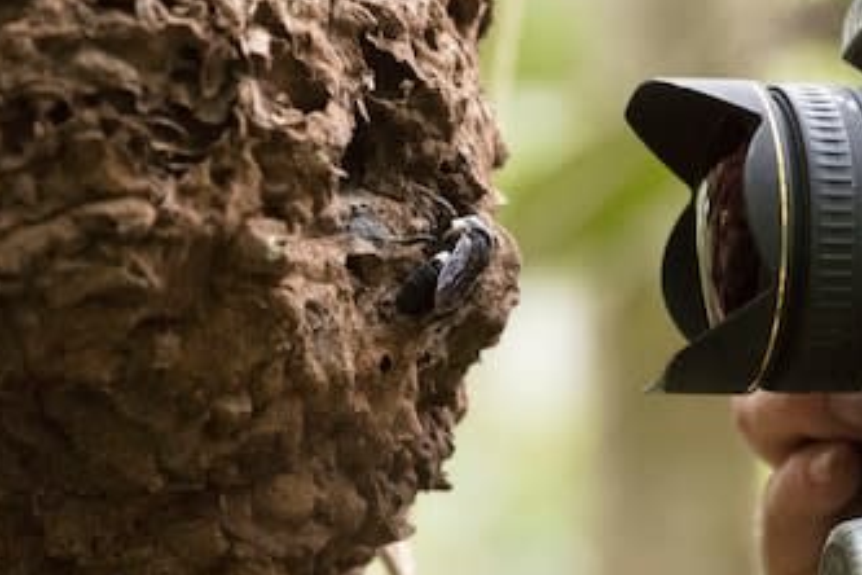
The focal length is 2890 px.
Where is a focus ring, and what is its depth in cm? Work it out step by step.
Position in the image: (829, 244)
Opposite edges: (829, 89), (832, 387)
Apparent size = sqrt((832 - 829)^2 + (387 - 89)^2) = 298 px
True size ≈ 7.5 cm
Distance = focal length * true size / apparent size = 2890 * 7.5 / 298 = 72.7 cm
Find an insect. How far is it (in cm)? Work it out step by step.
Position in the image: (449, 270)
Opposite edges: (407, 314), (487, 226)
Apparent size = sqrt((487 - 407)^2 + (314 - 226)^2) = 119 px
True size ≈ 2.8 cm
Distance = focal length * true size / apparent size = 2890 * 2.8 / 119 = 68.0 cm
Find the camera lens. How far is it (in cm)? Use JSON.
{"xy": [811, 234], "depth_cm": 72.0}
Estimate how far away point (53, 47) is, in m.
0.630
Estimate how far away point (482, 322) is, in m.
0.702
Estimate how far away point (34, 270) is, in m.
0.624
